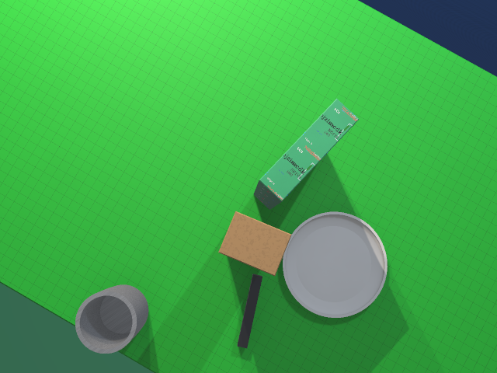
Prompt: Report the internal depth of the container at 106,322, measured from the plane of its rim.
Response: 0.074 m

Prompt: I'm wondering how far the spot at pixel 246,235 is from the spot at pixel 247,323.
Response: 0.202 m

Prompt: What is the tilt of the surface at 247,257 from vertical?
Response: 90 degrees

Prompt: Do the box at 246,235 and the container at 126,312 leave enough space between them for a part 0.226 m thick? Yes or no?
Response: No

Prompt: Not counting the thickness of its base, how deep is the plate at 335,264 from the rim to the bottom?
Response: 0.008 m

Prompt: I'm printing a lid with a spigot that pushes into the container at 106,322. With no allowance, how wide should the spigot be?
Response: 0.058 m

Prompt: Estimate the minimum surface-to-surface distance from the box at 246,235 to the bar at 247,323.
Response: 0.017 m

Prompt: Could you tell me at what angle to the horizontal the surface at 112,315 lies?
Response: 0 degrees

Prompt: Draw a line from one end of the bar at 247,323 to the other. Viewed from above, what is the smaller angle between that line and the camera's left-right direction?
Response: 77 degrees

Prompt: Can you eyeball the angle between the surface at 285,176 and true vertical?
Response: 90 degrees

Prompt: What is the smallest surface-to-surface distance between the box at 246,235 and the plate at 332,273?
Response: 0.016 m

